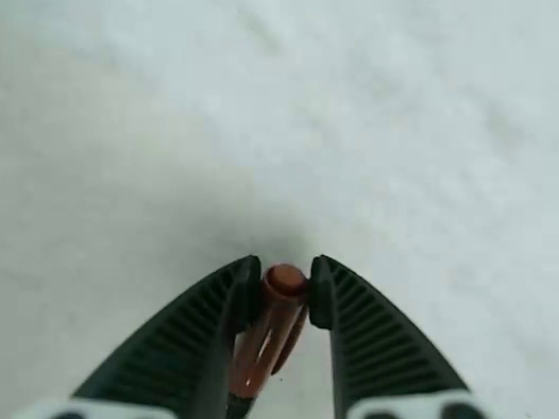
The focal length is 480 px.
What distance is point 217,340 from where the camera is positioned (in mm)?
102

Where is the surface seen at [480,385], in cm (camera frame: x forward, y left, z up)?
(16.5, -6.8, -6.0)

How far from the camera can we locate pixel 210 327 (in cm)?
10.4

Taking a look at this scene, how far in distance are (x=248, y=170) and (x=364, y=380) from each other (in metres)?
0.06

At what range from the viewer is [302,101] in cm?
12.2

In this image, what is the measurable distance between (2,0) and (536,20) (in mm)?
123

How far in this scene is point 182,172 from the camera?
12.8cm

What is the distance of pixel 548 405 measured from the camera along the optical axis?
0.17m

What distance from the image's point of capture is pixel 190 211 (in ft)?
0.44

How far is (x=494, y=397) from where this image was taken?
6.60 inches

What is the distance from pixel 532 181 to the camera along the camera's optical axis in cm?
12.7

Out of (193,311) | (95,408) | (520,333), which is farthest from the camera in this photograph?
(520,333)

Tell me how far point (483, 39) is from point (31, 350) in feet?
0.55

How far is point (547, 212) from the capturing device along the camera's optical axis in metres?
0.13

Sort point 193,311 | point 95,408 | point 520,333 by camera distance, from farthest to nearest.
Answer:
point 520,333
point 193,311
point 95,408

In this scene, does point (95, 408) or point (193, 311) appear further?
point (193, 311)

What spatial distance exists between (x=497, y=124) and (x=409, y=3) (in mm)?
37

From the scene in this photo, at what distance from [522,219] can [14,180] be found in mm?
139

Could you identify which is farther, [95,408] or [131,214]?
[131,214]

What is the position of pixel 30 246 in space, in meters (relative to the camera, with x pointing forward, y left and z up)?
(0.141, 0.073, -0.011)

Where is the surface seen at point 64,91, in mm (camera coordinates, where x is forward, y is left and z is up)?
(119, 54, 29)

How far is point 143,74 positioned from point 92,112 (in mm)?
16
